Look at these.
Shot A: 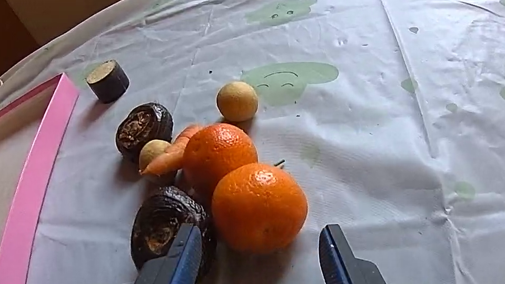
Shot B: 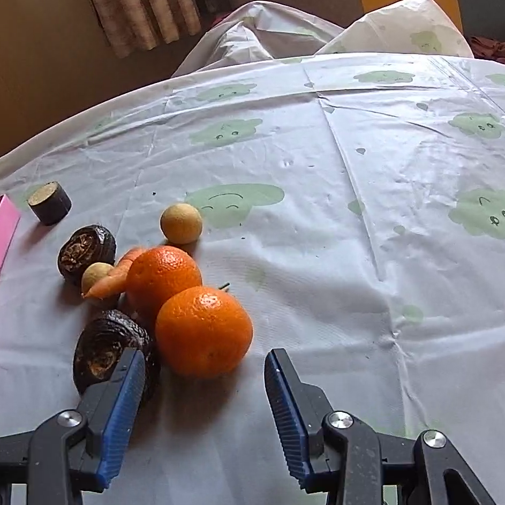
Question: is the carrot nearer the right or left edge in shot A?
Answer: left

